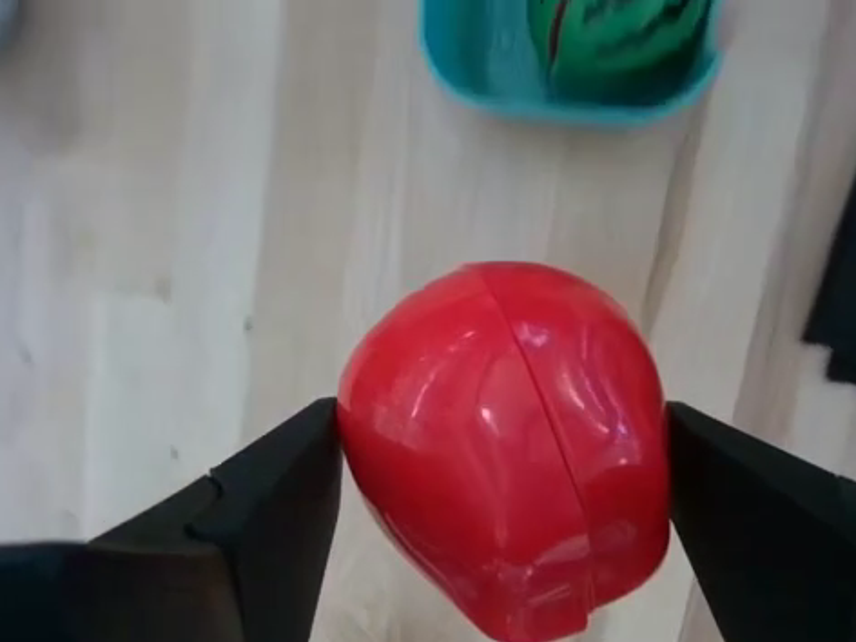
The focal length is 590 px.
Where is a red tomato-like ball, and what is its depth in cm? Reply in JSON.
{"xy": [499, 416], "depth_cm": 8.4}
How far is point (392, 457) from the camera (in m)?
0.088
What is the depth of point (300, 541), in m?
0.078
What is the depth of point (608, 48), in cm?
20.4
